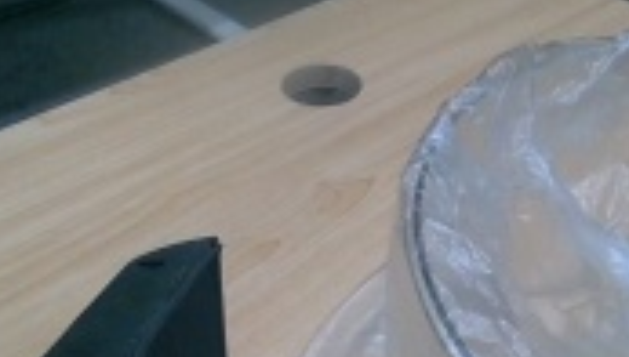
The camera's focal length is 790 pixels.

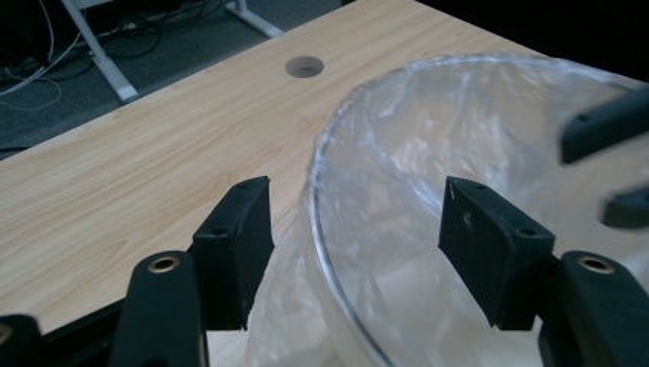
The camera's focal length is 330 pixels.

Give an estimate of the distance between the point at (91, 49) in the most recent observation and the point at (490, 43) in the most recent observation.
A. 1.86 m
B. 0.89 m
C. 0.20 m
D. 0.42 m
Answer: A
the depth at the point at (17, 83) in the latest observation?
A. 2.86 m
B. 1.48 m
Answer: B
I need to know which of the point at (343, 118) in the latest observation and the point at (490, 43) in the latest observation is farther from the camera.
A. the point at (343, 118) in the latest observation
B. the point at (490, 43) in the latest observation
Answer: B
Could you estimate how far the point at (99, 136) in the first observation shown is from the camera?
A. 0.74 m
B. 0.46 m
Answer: B
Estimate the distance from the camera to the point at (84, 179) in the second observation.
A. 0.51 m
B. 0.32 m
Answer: B
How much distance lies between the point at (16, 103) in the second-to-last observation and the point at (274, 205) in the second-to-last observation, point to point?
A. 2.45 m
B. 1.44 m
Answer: B
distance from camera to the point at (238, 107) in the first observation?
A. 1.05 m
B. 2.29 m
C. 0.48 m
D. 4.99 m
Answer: C
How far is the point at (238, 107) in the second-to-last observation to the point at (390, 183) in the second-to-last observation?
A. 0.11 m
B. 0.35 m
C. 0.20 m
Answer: A
